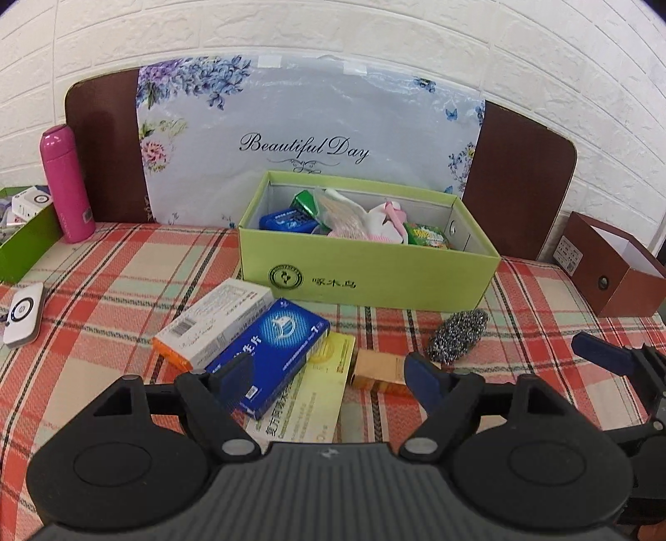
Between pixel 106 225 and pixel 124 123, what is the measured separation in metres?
0.18

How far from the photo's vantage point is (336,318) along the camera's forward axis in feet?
1.08

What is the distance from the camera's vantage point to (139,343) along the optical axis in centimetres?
26.8

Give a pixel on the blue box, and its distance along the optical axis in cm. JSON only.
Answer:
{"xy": [271, 354], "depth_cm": 24.4}

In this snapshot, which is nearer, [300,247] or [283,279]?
[300,247]

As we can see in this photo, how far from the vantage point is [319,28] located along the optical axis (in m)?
0.30

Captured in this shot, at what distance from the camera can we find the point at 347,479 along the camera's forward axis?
0.05 metres

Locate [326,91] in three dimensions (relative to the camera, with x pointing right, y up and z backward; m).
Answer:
(-0.002, 0.237, -0.335)

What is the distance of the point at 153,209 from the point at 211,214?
10.2 centimetres

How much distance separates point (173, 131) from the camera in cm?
35.0

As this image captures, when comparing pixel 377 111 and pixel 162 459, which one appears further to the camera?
pixel 377 111

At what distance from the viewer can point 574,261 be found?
441 millimetres

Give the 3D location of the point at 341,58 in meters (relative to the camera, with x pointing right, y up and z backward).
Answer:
(0.017, 0.287, -0.323)

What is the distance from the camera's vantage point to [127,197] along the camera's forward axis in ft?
1.35

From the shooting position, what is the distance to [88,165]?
370 mm

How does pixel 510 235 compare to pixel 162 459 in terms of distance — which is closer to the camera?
pixel 162 459

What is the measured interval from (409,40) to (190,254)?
410mm

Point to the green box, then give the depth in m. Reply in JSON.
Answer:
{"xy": [375, 279], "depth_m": 0.319}

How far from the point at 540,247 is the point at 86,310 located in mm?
718
